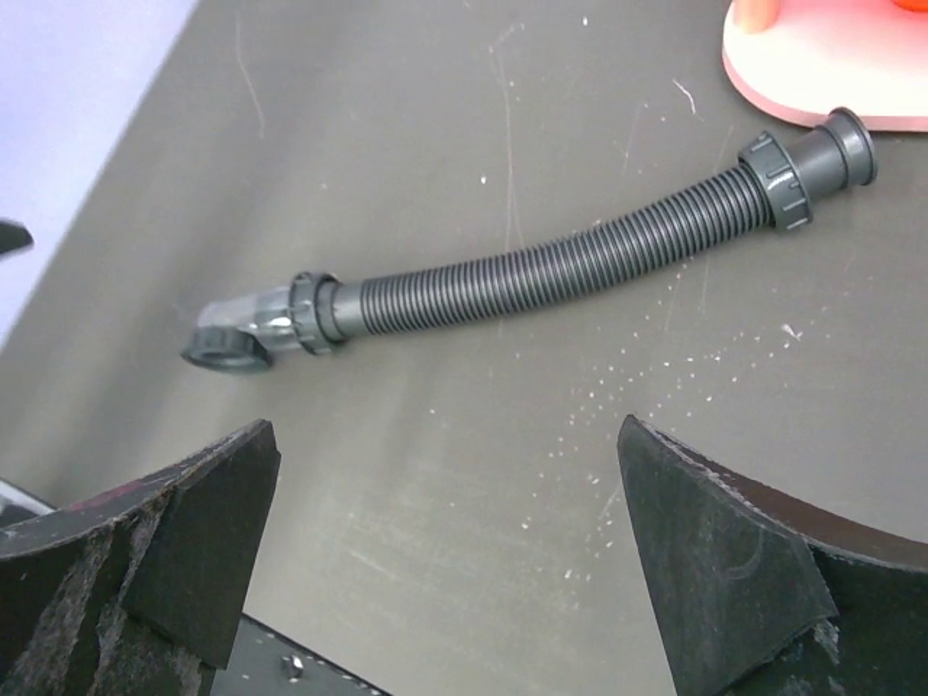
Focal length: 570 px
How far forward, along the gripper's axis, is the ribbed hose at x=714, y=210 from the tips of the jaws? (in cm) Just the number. 24.1
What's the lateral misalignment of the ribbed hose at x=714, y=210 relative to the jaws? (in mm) right by 175
